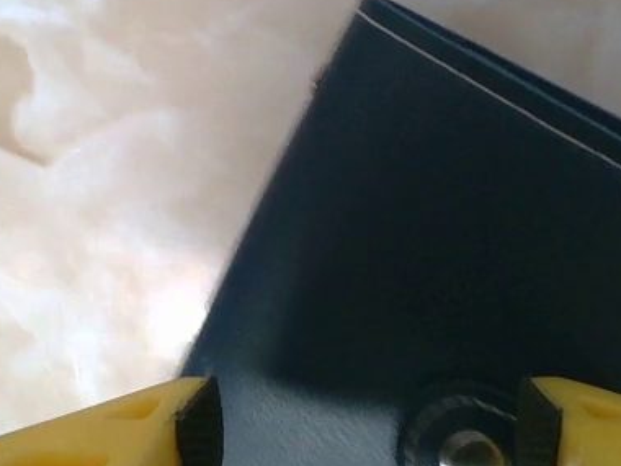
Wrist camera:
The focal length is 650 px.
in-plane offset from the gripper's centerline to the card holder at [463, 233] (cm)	right 1 / up 2
